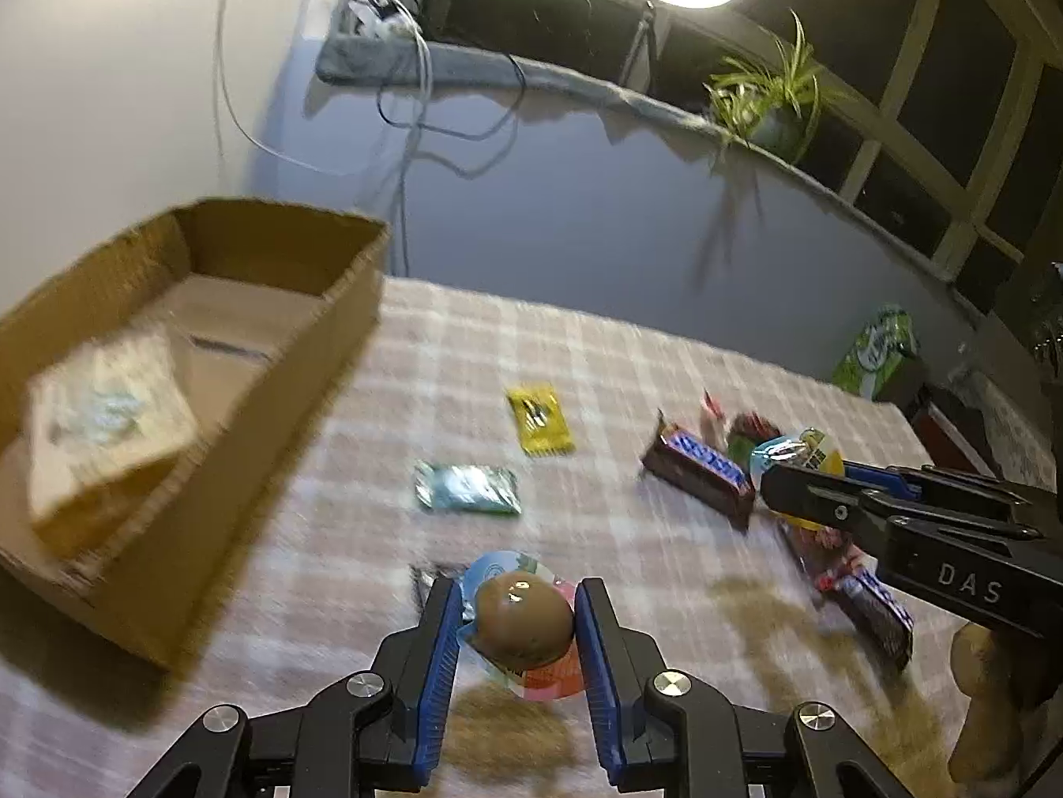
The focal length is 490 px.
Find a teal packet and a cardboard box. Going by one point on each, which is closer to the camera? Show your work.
Teal packet: at (441, 486), depth ≈ 21.1 cm
Cardboard box: at (275, 290), depth ≈ 28.4 cm
Comparison: 21.1 < 28.4
Answer: teal packet
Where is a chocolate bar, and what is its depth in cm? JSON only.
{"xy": [674, 457], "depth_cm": 25.0}
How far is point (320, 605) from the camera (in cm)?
16.0
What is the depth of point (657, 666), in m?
0.086
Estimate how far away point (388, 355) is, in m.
0.270
